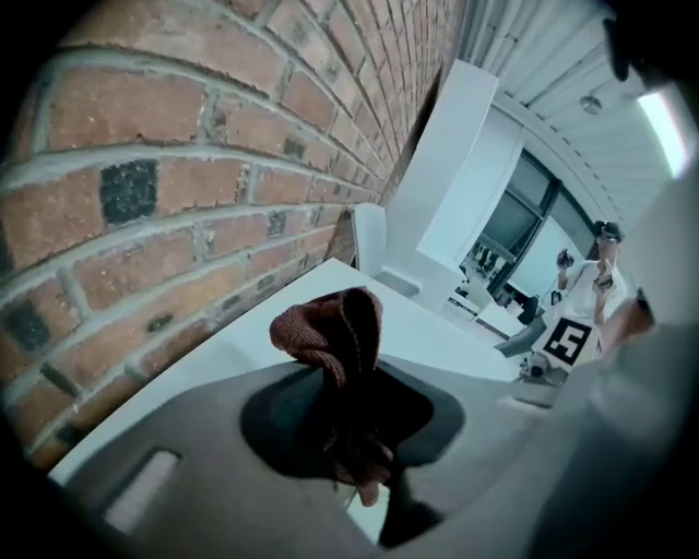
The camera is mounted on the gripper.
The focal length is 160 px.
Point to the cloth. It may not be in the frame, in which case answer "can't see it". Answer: column 336, row 361
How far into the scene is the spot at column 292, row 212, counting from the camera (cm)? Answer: 24.9 centimeters.
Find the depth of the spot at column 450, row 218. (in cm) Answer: 175.3 centimeters.
